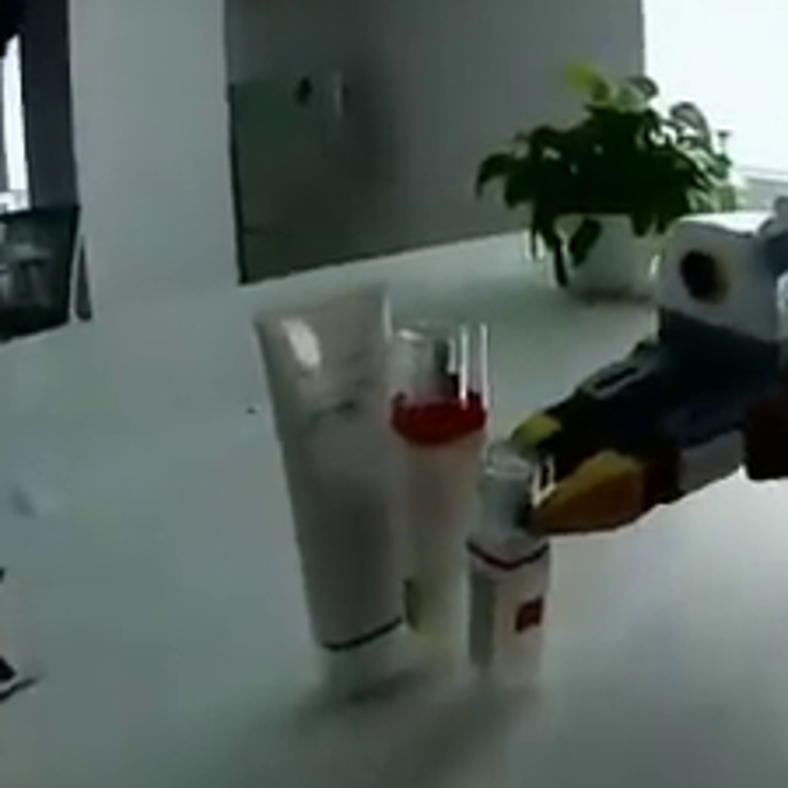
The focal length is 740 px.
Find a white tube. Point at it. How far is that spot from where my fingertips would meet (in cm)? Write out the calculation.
Where the fingertips would meet: pixel (401, 669), depth ≈ 12.4 cm
White tube: pixel (320, 351), depth ≈ 27.5 cm
Forward = object depth - fingertip depth = 27.5 - 12.4 = 15.1 cm
Right of the fingertips ≈ -3.3 cm
Down from the fingertips ≈ -6.3 cm
Distance = √(forward² + right² + down²) = √(15.1² + (-3.3)² + (-6.3)²) = 16.7 cm
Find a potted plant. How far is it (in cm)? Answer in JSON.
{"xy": [607, 176], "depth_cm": 101.5}
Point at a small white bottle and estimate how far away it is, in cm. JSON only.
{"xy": [509, 562], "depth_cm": 28.3}
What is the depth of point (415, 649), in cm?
34.5
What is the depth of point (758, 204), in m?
2.275
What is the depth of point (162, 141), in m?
2.802
